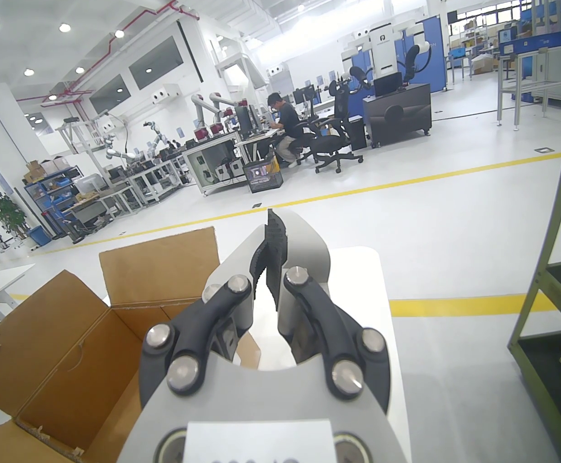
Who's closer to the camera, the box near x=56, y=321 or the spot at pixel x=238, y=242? The box near x=56, y=321
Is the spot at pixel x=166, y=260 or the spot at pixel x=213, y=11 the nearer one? The spot at pixel x=166, y=260
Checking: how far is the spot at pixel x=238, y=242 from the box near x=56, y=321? 1.82 m
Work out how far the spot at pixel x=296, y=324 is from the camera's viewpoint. 0.09 m
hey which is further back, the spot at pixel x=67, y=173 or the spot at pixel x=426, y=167 The spot at pixel x=67, y=173
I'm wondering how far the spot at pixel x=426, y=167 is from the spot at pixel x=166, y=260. 2.68 m
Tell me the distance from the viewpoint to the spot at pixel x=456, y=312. 1.00 m
